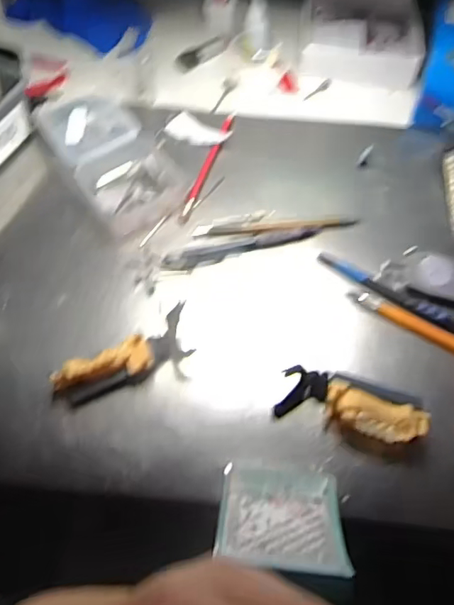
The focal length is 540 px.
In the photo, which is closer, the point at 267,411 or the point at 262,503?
the point at 262,503

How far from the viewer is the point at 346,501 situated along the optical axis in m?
0.380

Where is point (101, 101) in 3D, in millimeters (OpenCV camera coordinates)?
(-121, -193, 499)

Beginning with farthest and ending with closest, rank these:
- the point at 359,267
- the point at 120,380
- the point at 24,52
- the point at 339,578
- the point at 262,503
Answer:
the point at 24,52, the point at 359,267, the point at 120,380, the point at 262,503, the point at 339,578

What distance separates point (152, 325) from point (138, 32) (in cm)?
36.3

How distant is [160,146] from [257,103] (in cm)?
12.4

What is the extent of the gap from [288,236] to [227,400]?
0.488 ft

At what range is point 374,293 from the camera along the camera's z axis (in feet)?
1.453

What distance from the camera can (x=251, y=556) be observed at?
1.019 feet

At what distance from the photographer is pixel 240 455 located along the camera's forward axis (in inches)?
15.35

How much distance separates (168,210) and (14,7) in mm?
348

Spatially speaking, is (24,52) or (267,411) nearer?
(267,411)

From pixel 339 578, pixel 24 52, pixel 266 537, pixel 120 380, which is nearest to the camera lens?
pixel 339 578

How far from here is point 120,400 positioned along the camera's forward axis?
0.404m

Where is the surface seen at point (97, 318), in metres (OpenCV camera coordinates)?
(-0.104, 0.012, 0.438)

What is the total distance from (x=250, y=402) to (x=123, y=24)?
457mm

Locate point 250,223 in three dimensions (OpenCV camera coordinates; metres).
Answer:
(0.021, -0.071, 0.474)

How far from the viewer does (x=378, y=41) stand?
578mm

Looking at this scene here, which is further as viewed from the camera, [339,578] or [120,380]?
[120,380]

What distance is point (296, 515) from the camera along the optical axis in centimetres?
35.3

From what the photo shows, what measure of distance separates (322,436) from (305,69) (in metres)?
0.380

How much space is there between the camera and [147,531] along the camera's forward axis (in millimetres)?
617

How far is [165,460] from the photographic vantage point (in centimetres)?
39.4
